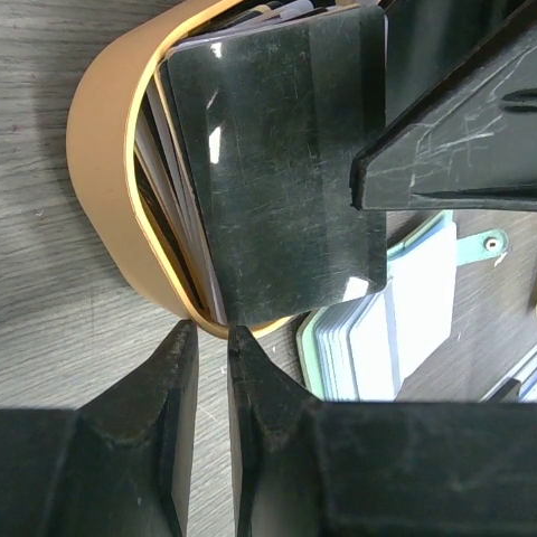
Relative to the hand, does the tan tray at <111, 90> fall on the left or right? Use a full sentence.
Relative to my fingers, the tan tray is on my left.
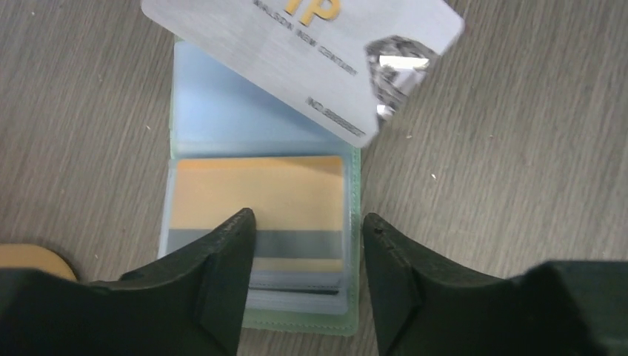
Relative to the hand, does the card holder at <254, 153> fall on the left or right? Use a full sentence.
Relative to my fingers, the card holder at <254, 153> is on my left.
